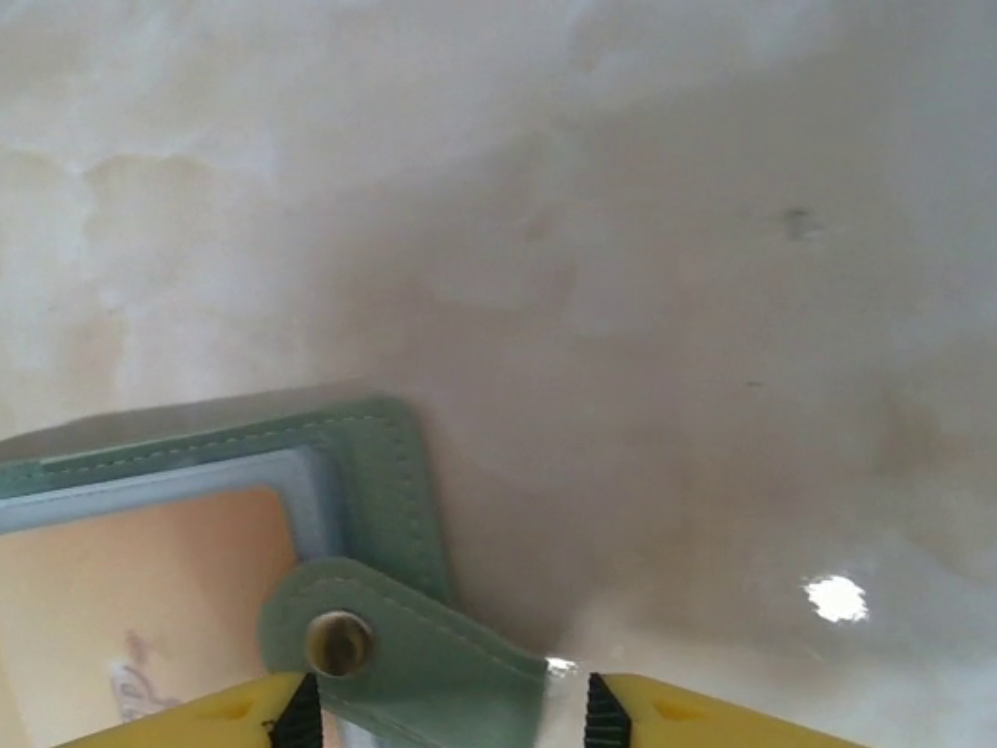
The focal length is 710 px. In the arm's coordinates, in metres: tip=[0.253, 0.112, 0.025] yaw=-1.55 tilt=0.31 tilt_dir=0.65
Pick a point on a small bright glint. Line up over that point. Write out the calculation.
Small bright glint: at (837, 599)
Where the gripper would land: (468, 667)
Offset right in the picture ≈ 0.052 m
Offset up in the picture ≈ 0.011 m
Picture right, in the arm's axes = (cos(yaw), sin(yaw)) = (cos(-1.55), sin(-1.55)) = (0.021, -1.000)
Picture up, in the arm's axes = (-sin(yaw), cos(yaw)) = (1.000, 0.021)
Move = offset right × picture right + offset up × picture up = 0.052 × (0.021, -1.000) + 0.011 × (1.000, 0.021) = (0.012, -0.052) m
New position = tip + move = (0.253, 0.112) + (0.012, -0.052) = (0.265, 0.060) m
Distance to move = √(0.012² + (-0.052)²) = 0.053 m
Lined up already (within 0.02 m)? 0.053 ≥ 0.02, so no
